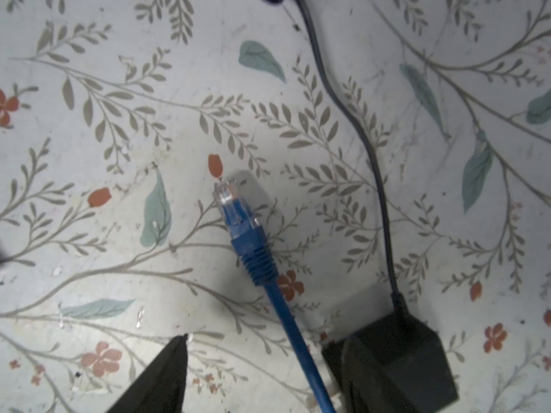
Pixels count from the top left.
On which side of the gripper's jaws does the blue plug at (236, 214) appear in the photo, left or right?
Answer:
Left
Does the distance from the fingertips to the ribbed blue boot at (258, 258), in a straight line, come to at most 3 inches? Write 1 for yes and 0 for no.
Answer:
1
